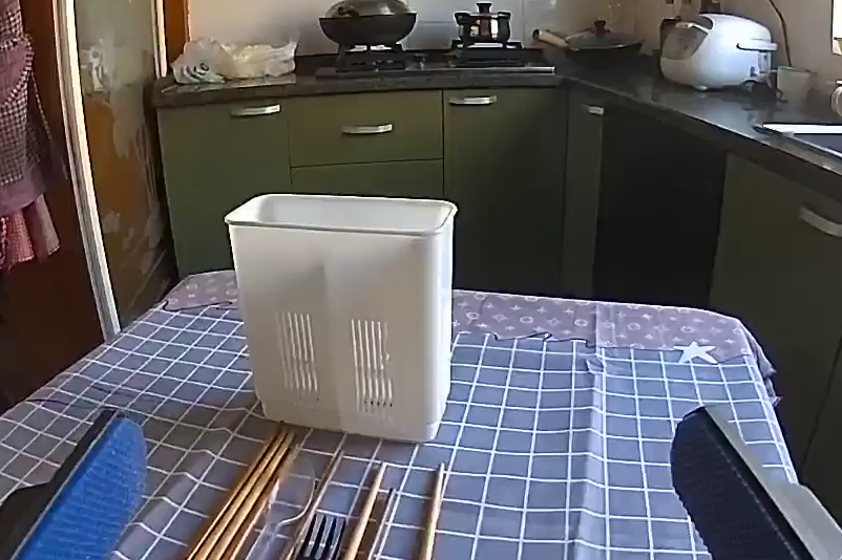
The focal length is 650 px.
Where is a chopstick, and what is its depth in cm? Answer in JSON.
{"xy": [432, 522], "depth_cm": 36.0}
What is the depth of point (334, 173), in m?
1.988
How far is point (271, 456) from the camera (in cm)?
42.3
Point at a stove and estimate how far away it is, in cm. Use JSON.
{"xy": [396, 59], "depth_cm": 213.1}
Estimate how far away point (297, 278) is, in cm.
41.1
